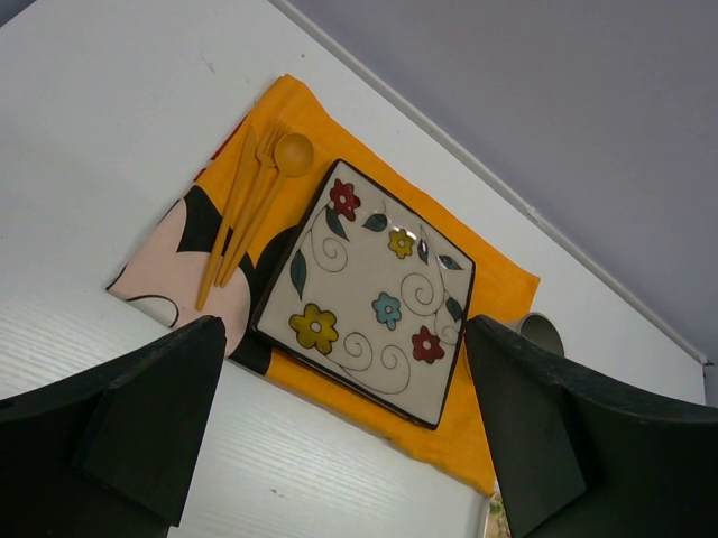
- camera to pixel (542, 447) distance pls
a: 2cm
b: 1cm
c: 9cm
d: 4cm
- c
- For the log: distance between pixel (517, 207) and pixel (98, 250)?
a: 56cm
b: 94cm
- a
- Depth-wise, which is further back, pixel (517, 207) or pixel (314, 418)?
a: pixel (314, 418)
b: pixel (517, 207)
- b
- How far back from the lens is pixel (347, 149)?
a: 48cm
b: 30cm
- a
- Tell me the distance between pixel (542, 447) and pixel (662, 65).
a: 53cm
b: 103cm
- a
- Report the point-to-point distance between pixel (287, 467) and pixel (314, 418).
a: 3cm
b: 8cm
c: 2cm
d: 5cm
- d
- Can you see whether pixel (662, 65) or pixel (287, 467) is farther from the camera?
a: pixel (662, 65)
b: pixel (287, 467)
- a
